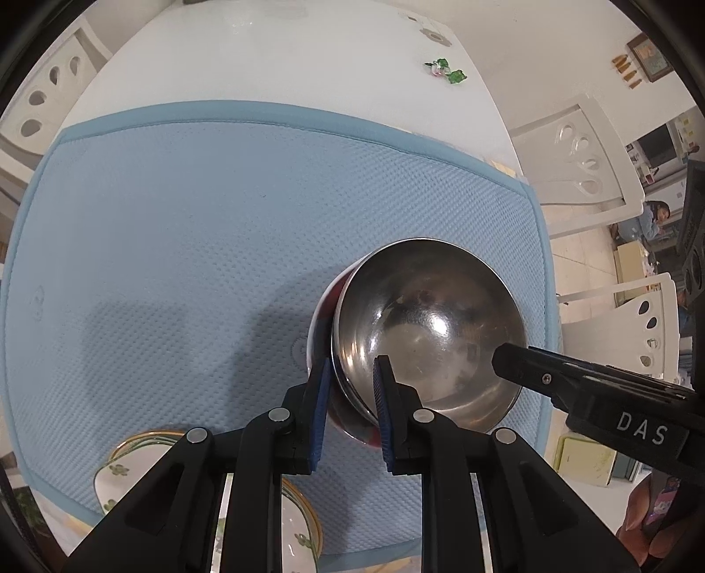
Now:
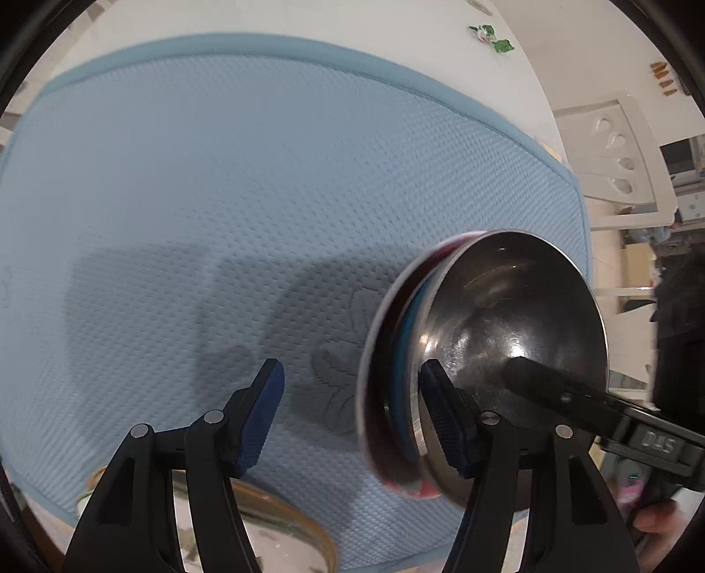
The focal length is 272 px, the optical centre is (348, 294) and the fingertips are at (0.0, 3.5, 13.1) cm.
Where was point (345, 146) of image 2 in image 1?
[309, 193]
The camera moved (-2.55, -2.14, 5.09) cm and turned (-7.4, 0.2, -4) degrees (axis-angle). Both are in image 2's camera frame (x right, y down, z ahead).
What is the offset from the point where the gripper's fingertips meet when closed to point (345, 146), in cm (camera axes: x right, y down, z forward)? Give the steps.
Match in image 1: (309, 193)
Lens distortion: too large to triangulate
Depth ≈ 15.9 cm
Right of the camera ≈ -0.2 cm
Down from the camera ≈ -9.7 cm
Offset = (right, down, depth) − fingertips = (-0.2, -9.7, 15.9) − (0.0, 3.5, 13.1) = (-0.2, -13.2, 2.8) cm
Would closing now pinch that exact spot? no
